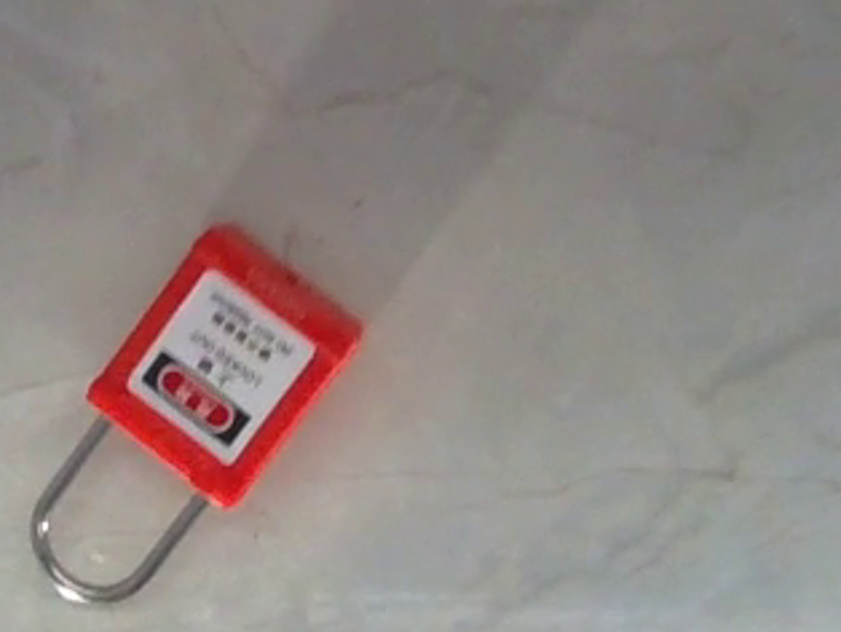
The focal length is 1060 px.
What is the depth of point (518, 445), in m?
0.23
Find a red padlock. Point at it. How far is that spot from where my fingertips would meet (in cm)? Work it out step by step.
Where the fingertips would meet: at (323, 629), depth ~ 9.3 cm
Red padlock: at (226, 365), depth ~ 21.1 cm
Ahead = object depth - fingertip depth = 21.1 - 9.3 = 11.8 cm
Right of the fingertips ~ -1.8 cm
Down from the fingertips ~ -0.8 cm
Total distance = sqrt(ahead**2 + right**2 + down**2) = sqrt(11.8**2 + (-1.8)**2 + (-0.8)**2) = 12.0 cm
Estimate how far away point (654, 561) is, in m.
0.22
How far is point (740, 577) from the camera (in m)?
0.22
